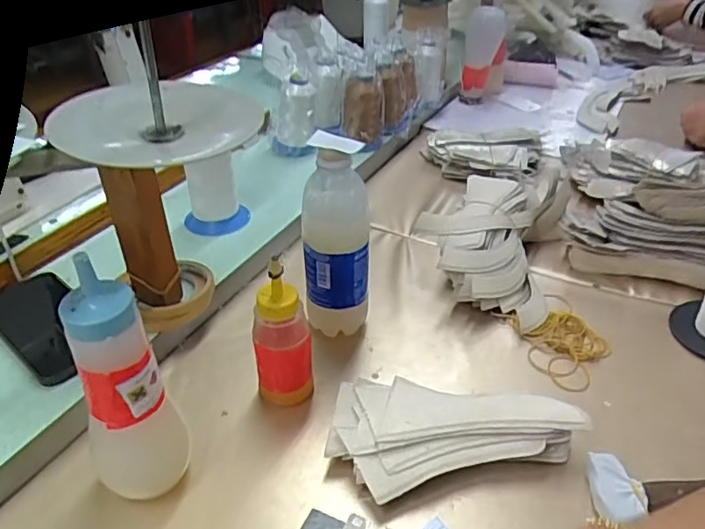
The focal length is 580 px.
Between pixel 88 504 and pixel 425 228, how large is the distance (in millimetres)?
431

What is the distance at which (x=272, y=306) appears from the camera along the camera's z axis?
469 mm

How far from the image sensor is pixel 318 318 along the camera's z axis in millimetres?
600

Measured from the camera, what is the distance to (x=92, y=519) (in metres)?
0.439

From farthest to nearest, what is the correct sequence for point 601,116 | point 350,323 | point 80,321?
point 601,116
point 350,323
point 80,321

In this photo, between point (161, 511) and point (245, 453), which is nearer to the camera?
point (161, 511)

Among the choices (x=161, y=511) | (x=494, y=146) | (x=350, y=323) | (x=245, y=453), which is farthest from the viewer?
(x=494, y=146)

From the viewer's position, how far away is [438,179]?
2.971 ft

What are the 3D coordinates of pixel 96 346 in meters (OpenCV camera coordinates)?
(-0.161, 0.051, 0.365)

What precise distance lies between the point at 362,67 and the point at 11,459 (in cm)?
66.5

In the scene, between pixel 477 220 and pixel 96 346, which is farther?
pixel 477 220

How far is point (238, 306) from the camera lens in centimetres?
65.3

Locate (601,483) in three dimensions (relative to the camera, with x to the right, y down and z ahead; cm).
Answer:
(18.7, 16.5, 43.8)

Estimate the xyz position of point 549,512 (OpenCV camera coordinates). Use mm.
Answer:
(151, 191, 447)

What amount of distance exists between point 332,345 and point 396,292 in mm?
106

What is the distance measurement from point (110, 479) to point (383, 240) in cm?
43.8

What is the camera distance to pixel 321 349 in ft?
1.937

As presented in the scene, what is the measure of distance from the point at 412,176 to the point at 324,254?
0.412 metres

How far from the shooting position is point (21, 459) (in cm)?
46.3

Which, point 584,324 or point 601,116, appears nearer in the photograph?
point 584,324

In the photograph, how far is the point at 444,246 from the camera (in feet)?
2.146

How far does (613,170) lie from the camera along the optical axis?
831 mm

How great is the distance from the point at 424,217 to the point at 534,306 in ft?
0.515
